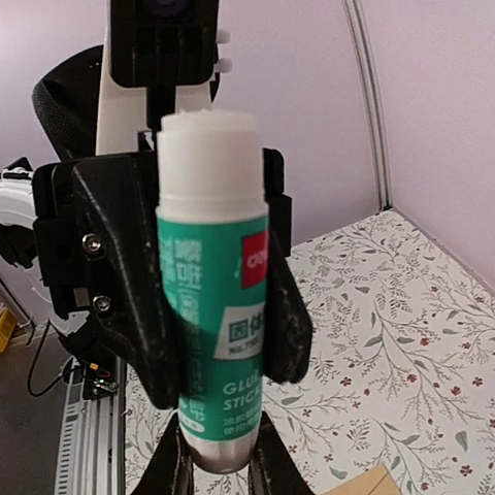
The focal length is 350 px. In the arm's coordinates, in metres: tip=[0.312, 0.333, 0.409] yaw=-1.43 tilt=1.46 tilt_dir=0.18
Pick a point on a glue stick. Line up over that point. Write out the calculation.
Glue stick: at (212, 206)
Where the gripper would land: (220, 425)
Gap right in the image ≈ 0.020 m (as if seen from straight overhead; perspective puts the point's pixel left of the landing spot)
Gap up in the image ≈ -0.004 m
Image right, in the arm's axes = (cos(yaw), sin(yaw)) = (cos(-1.43), sin(-1.43)) = (0.140, -0.990)
Image up, in the arm's axes = (-sin(yaw), cos(yaw)) = (0.990, 0.140)
Move = gap right × image right + gap up × image up = 0.020 × (0.140, -0.990) + (-0.004) × (0.990, 0.140) = (-0.001, -0.020) m
Target = tip + move = (0.312, 0.333) + (-0.001, -0.020) = (0.311, 0.313) m
Length of the move = √((-0.001)² + (-0.020)²) = 0.02002 m
Lined up to begin with (within 0.02 m)? 0.02002 ≥ 0.02, so no
